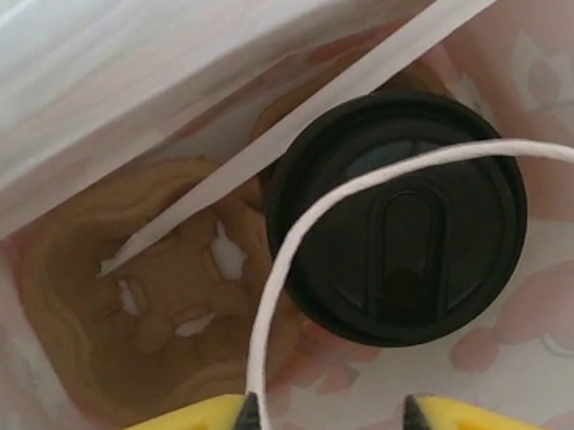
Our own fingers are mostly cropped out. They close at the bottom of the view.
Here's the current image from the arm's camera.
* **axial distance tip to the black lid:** 4.0 inches
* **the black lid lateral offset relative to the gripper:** 1.0 inches to the right
